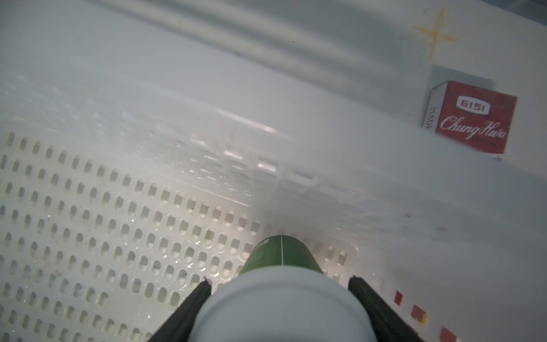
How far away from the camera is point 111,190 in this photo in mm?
140

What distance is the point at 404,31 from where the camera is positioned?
0.147 metres

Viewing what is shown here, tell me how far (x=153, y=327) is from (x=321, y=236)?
0.452ft

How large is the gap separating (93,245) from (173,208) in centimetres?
6.2

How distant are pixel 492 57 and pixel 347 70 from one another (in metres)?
0.114

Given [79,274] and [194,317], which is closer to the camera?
[194,317]

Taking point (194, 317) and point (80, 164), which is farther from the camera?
point (80, 164)

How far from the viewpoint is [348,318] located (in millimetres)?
61

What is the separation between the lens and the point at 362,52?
14.6 centimetres

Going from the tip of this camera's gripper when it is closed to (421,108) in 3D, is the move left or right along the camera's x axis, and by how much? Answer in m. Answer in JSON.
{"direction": "right", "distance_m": 0.111}

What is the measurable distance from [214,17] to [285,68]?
64 millimetres

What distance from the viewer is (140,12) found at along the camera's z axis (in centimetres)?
14.3

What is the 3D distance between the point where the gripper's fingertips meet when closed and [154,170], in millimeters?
114

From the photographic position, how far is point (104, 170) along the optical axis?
0.140 m

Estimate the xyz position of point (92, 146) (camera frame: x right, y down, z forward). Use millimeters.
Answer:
(-133, -20, 139)

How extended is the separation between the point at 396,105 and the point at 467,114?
4.5cm

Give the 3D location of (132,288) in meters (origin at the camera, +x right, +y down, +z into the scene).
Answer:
(-0.105, 0.076, 0.139)

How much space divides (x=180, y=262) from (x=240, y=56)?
0.489 feet

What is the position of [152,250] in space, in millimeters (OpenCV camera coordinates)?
(-90, 50, 140)

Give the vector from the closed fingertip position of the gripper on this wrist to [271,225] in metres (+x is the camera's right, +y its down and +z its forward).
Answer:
(-0.004, -0.017, 0.048)

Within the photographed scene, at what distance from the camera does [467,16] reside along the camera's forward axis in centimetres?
14.8

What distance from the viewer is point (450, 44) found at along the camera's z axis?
148mm

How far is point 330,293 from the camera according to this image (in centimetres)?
6.4

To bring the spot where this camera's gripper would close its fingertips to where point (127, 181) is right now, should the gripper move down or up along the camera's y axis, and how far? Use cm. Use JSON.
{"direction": "up", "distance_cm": 4.7}
